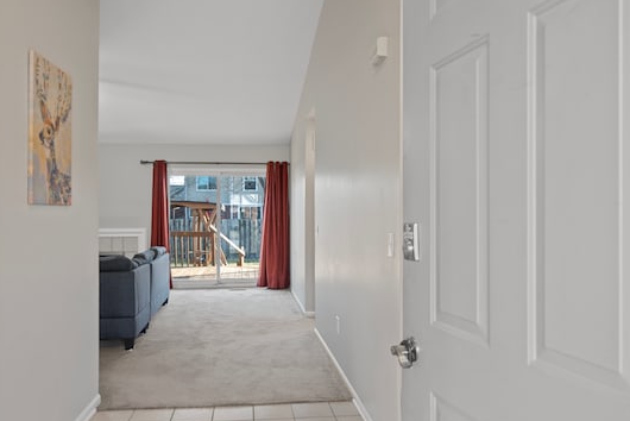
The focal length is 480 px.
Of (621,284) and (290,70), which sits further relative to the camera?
(290,70)

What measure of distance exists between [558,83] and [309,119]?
478cm

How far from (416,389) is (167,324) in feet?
14.7

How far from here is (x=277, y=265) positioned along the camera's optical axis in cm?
768

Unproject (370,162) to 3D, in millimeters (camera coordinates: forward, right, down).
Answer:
(2650, 301, -262)

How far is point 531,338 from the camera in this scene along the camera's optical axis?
71cm

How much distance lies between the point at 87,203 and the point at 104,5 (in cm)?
182

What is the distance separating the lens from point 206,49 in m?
4.56

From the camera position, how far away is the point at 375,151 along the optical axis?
2546 millimetres

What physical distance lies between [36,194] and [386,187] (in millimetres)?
1564

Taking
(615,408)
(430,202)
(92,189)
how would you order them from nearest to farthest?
(615,408), (430,202), (92,189)

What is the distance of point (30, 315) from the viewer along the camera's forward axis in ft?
6.60

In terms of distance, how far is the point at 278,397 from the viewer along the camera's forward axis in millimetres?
3018

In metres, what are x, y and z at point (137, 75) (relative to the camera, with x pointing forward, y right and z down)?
(5.05, -1.85, -1.40)

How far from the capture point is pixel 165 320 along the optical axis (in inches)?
207

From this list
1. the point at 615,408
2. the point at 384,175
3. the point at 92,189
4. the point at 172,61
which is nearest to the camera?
the point at 615,408

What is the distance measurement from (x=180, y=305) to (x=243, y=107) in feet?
8.74

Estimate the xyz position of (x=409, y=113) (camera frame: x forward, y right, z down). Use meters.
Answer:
(1.11, 0.22, -0.22)

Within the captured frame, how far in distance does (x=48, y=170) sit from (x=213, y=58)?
9.57ft

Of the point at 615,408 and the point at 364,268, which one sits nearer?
the point at 615,408

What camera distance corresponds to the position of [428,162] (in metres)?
1.02

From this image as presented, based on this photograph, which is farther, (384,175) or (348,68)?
(348,68)

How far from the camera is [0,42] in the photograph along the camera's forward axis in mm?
1792
